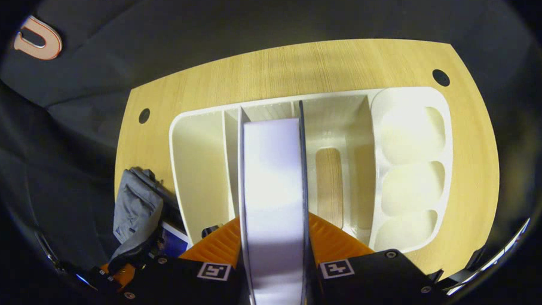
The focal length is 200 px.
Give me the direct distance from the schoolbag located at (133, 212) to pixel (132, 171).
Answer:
5.4 in
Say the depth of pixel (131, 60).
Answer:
13.7 in
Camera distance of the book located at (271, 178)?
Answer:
4.6 in
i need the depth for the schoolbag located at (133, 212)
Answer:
14.5 in
